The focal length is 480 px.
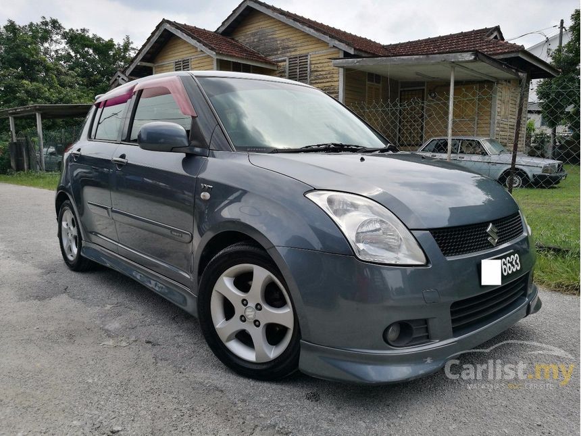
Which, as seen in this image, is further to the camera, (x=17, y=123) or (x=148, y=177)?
(x=17, y=123)

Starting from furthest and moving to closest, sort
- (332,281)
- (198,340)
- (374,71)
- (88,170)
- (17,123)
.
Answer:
(17,123)
(374,71)
(88,170)
(198,340)
(332,281)

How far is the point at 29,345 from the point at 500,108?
17.2 metres

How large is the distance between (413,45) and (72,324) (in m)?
18.5

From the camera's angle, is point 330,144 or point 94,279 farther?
point 94,279

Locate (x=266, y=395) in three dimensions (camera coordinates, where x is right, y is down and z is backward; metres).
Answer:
(-0.12, 0.86, -2.31)

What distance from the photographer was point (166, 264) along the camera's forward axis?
9.88 ft

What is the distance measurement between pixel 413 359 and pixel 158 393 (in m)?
1.24

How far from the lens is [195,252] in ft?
8.82

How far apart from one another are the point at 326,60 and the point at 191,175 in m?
15.4

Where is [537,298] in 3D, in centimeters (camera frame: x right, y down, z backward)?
(143, 47, -276)

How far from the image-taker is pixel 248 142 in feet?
9.08

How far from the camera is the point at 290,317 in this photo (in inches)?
88.0

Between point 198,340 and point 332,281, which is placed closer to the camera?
point 332,281

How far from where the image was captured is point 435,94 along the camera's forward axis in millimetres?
18016

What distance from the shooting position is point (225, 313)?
2600 millimetres

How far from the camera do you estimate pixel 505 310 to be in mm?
2455

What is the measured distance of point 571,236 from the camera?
526cm

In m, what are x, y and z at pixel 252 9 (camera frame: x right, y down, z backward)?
(-1.52, -8.33, -18.95)

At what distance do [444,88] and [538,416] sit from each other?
1733 centimetres

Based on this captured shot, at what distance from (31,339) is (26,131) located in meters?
24.0

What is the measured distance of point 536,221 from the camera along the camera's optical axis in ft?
20.9

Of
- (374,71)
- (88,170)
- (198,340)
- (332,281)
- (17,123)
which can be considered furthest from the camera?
(17,123)
